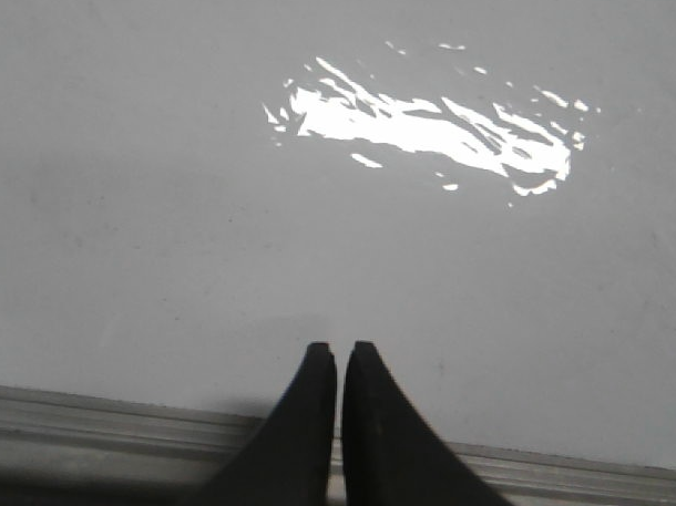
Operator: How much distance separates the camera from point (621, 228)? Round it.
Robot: Depth: 0.20 m.
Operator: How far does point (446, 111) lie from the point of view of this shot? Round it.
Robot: Point (446, 111) sits about 0.19 m away.
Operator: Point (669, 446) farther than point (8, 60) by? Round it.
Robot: Something like 0.04 m.
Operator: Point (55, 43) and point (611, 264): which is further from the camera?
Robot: Point (611, 264) is the farther one.
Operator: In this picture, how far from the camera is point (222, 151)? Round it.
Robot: I'd say 0.17 m.
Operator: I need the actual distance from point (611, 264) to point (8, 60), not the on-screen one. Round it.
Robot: It's about 0.20 m.
